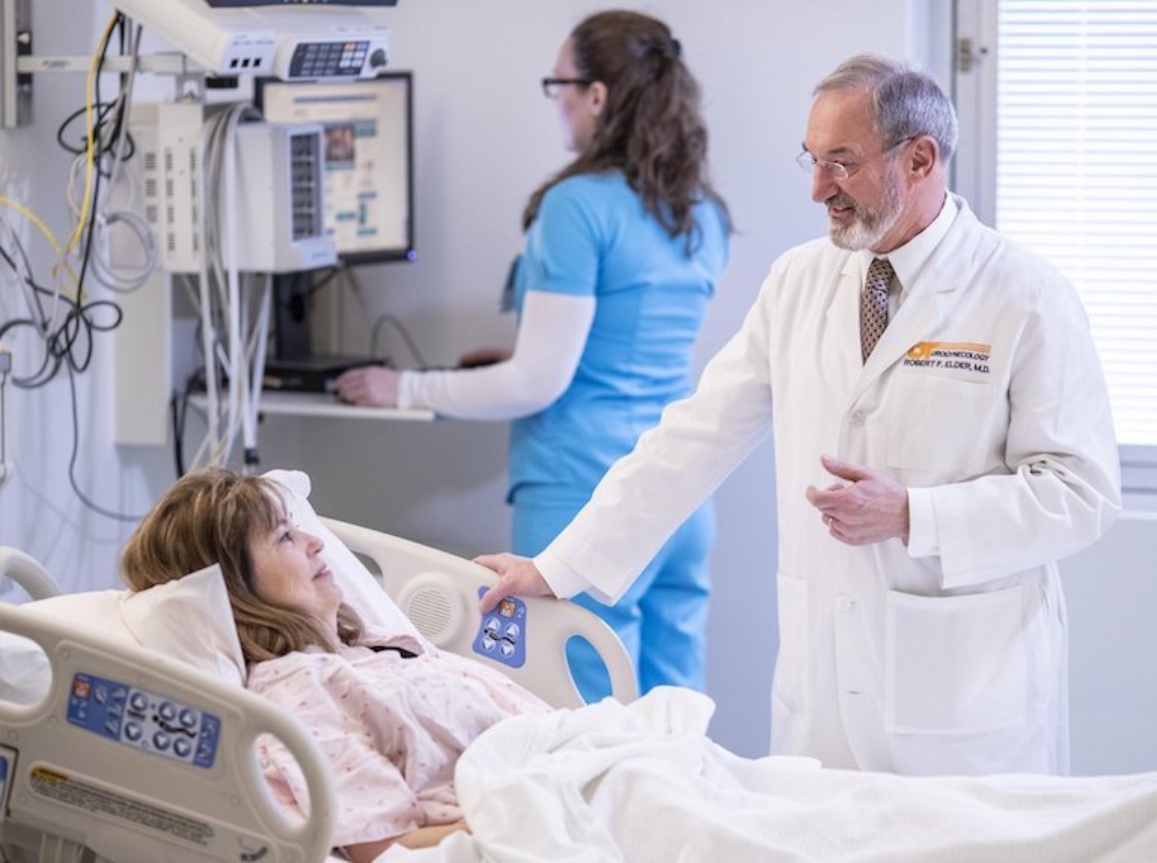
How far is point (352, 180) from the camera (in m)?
4.739
